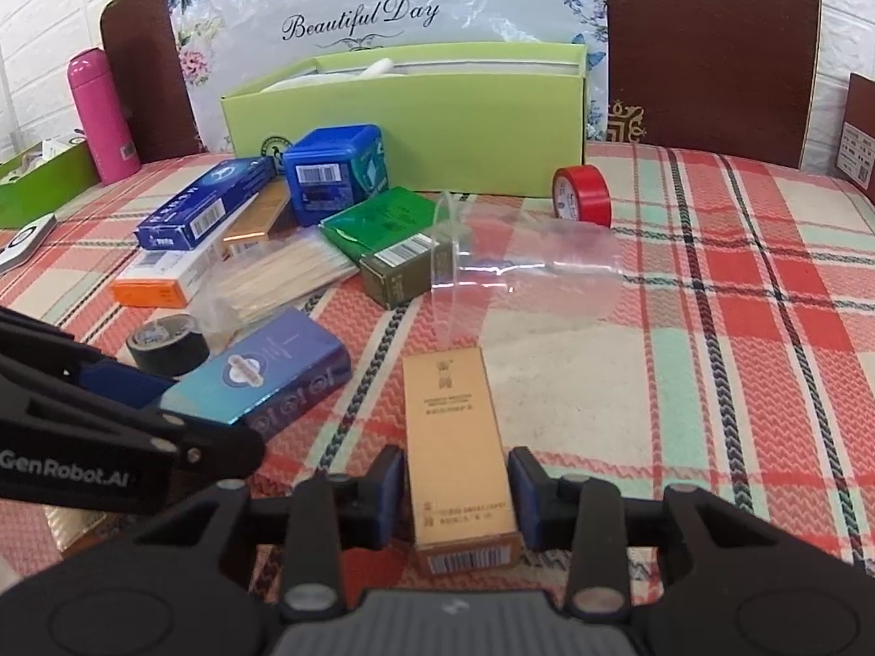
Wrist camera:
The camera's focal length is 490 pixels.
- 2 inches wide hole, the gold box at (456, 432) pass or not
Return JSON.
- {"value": true}
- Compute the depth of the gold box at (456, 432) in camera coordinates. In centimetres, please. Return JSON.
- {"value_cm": 14.0}
